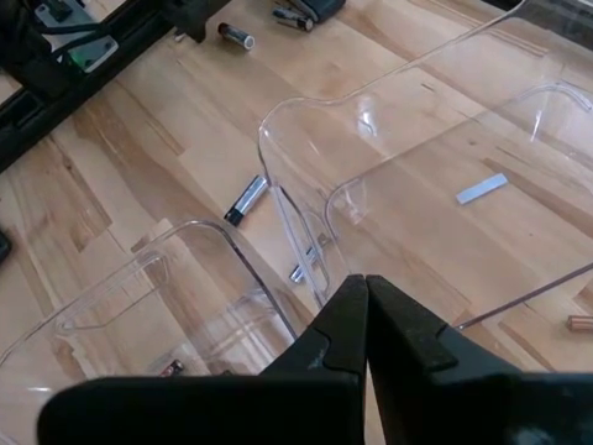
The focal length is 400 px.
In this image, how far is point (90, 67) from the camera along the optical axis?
1.603ft

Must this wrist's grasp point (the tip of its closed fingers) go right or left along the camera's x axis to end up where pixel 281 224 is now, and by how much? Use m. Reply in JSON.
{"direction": "left", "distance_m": 0.033}

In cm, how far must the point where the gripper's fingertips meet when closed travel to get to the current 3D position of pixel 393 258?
20.5

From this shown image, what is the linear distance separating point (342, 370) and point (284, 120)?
0.357 metres

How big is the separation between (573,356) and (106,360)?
35.4 centimetres

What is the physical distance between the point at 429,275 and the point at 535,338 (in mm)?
80

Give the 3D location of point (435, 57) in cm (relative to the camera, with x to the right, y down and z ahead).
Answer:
(13.1, -15.5, 36.6)

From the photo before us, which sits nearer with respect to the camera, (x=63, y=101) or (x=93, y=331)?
(x=93, y=331)

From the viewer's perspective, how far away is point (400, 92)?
363 millimetres

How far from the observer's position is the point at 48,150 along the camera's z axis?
1.602 ft

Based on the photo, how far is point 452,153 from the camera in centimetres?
32.2

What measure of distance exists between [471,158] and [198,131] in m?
0.270

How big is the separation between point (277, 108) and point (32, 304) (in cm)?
30.0

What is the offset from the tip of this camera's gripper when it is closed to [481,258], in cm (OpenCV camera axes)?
(11.5, 0.8, 17.5)

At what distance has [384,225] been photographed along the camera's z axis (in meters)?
0.317

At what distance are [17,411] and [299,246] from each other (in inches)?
10.89

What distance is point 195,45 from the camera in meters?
0.485

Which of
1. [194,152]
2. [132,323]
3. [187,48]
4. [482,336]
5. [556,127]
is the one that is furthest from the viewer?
[187,48]

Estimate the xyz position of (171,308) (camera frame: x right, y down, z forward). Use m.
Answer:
(-0.105, 0.073, 0.350)

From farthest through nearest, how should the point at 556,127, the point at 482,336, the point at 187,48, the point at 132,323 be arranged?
the point at 187,48 → the point at 132,323 → the point at 556,127 → the point at 482,336

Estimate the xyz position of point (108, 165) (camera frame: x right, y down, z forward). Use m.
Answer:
(-0.200, -0.061, 0.447)

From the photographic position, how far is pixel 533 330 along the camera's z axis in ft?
0.831

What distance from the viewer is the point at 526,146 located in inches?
11.97

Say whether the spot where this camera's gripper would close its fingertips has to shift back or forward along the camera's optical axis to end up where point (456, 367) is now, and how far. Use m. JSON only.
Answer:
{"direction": "back", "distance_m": 0.050}

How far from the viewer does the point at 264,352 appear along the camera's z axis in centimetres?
30.8

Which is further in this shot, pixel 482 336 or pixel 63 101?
pixel 63 101

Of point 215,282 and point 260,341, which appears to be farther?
point 215,282
